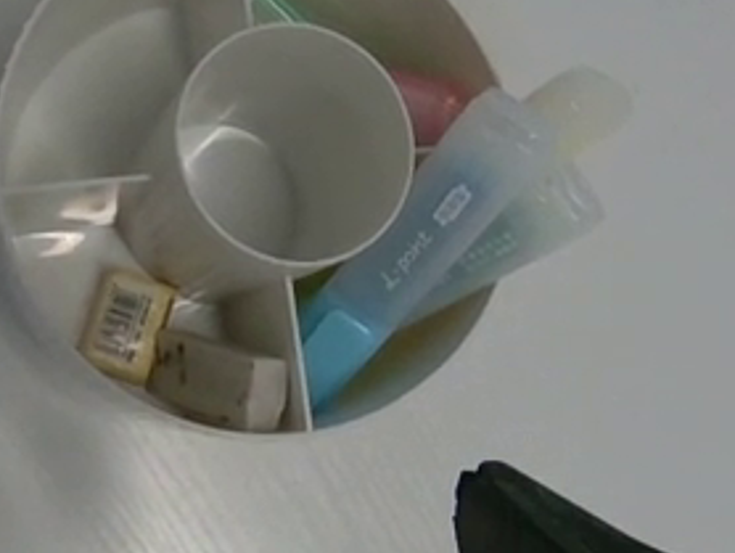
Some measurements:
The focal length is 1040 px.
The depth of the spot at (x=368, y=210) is 27 cm.
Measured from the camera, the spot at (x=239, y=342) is 31 cm away.
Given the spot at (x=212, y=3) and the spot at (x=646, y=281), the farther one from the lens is the spot at (x=646, y=281).
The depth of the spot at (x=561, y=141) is 27 cm.
